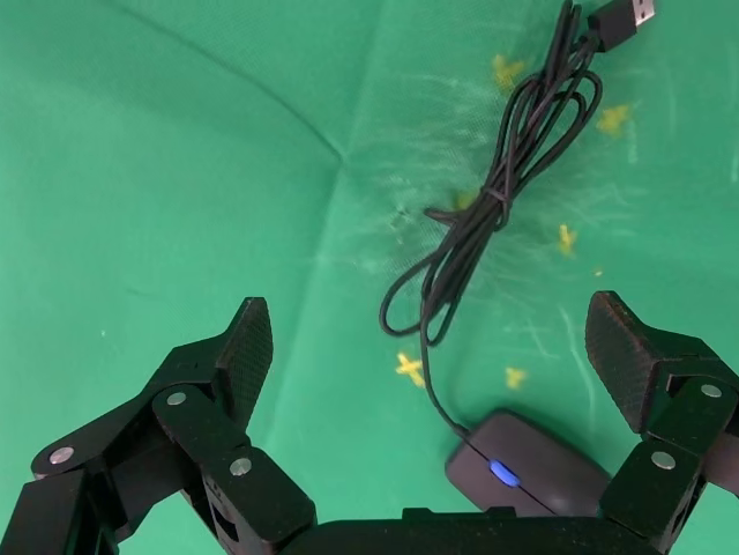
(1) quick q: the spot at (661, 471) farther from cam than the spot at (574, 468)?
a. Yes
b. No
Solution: b.
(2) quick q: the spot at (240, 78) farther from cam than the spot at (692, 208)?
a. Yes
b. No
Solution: b.
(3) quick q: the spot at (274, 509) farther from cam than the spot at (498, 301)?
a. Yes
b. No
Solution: b.
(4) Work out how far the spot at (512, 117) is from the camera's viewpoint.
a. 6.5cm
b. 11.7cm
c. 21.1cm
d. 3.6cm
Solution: c.
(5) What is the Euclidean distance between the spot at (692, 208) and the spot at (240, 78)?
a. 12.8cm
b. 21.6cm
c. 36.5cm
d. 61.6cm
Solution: b.
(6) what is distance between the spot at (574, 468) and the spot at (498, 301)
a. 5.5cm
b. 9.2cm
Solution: b.
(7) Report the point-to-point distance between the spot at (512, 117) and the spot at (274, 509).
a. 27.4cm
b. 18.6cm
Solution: b.
